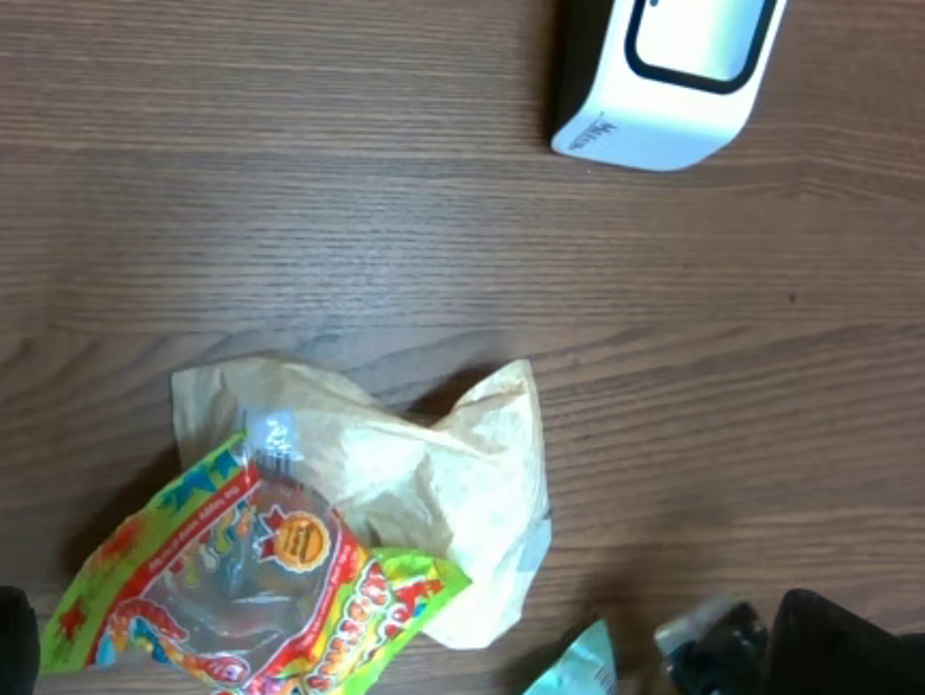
Would you need to slide right to line up with the white rounded plastic barcode scanner @ [661, 78]?
[A] Yes
[B] No

[A]

How far in the gripper's pointing direction does the white rounded plastic barcode scanner @ [661, 78] lie beyond the fingertips?
[A] 29.1 cm
[B] 15.0 cm

[A]

